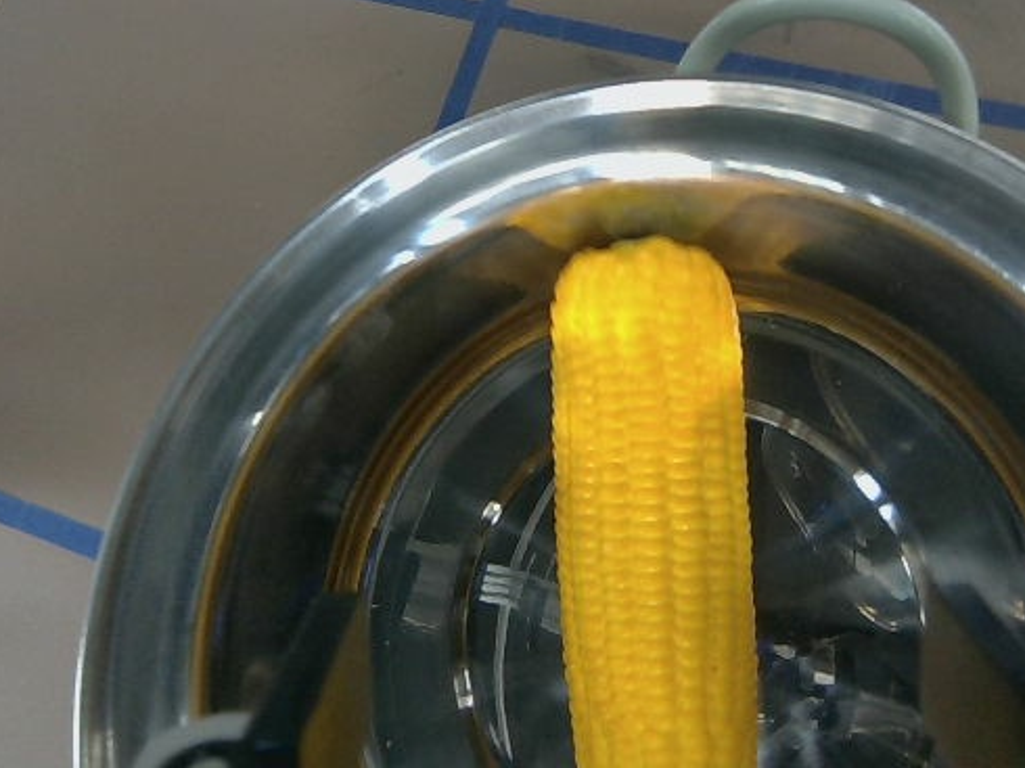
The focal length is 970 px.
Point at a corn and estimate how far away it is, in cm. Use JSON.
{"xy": [647, 350], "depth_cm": 23.5}
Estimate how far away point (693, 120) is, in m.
0.223
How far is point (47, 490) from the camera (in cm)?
35.9
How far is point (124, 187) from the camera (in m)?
0.398
